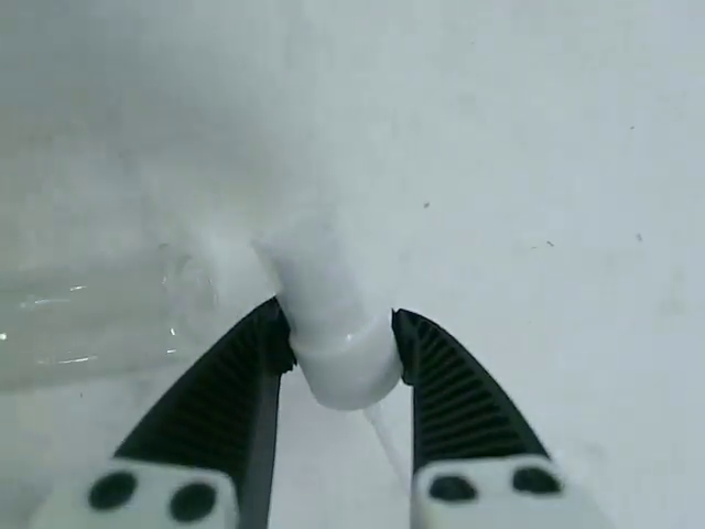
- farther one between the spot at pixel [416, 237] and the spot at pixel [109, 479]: The spot at pixel [416, 237].
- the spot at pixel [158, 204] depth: 17.5 centimeters.
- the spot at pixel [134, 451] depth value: 8.3 centimeters.
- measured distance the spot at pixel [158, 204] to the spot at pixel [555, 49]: 14.4 centimeters.
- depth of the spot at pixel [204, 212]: 17.7 centimeters.
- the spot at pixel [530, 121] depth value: 16.9 centimeters.
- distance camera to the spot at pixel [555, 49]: 16.3 centimeters.
